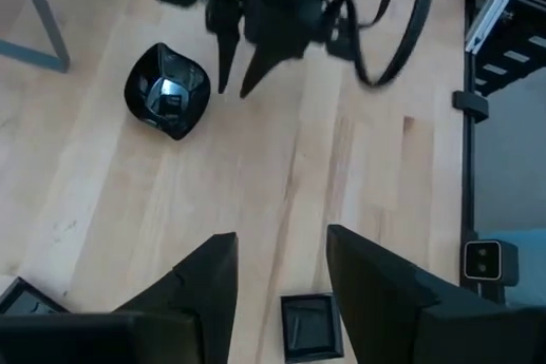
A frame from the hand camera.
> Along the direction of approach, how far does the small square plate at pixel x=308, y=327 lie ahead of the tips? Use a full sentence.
The remaining forward travel before the fingers are even with the small square plate at pixel x=308, y=327 is 173 millimeters.
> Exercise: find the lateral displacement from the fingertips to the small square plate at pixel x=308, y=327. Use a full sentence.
The TCP must translate sideways to align with the small square plate at pixel x=308, y=327, by 51 millimeters to the right.
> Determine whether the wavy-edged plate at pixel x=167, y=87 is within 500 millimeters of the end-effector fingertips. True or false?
True.
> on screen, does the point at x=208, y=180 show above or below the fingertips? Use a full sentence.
The point at x=208, y=180 appears above the fingertips in the image.
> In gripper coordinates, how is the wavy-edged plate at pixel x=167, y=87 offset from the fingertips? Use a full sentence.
In the tool frame, the offset from the fingertips to the wavy-edged plate at pixel x=167, y=87 is 92 millimeters to the left, 24 millimeters up and 256 millimeters forward.
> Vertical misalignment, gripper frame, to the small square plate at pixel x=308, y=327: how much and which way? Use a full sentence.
In the tool frame, the up-or-down offset from the tool line to the small square plate at pixel x=308, y=327 is 203 millimeters down.
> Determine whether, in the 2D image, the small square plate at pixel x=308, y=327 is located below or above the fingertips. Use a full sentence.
In the 2D image, the small square plate at pixel x=308, y=327 is below the fingertips.
